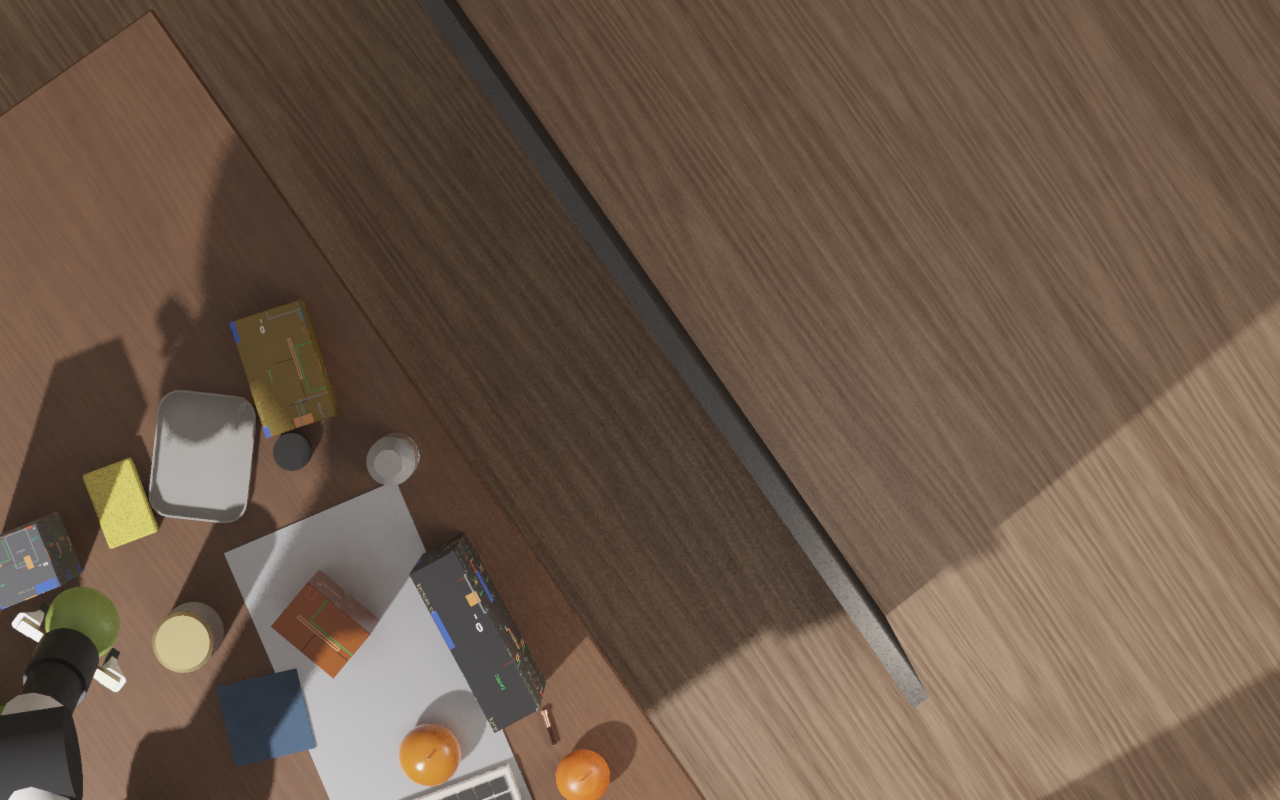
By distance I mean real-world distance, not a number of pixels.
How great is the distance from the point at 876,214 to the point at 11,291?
1.185 meters

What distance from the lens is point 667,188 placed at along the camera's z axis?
18.107 feet

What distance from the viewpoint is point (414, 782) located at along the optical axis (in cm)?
485.0

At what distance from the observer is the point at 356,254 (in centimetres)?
552.5

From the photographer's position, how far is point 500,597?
487.1 cm

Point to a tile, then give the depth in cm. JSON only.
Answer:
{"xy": [265, 717], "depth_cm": 488.2}

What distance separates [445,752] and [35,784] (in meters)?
0.591

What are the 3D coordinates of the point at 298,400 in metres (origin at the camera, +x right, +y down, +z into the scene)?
(-0.370, 0.001, 4.809)

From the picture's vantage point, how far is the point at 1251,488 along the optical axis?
553.3cm

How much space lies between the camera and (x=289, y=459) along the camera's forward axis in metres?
4.853

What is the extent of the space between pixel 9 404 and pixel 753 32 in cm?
114.5

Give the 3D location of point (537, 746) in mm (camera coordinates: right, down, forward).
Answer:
(-113, 382, 4889)

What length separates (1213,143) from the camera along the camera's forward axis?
18.089 ft

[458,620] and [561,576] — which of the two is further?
[561,576]

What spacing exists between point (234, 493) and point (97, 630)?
31.6cm

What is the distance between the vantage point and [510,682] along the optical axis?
461.8 cm

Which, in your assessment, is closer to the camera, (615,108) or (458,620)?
(458,620)

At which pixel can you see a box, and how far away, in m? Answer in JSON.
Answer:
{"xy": [35, 559], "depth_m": 4.700}
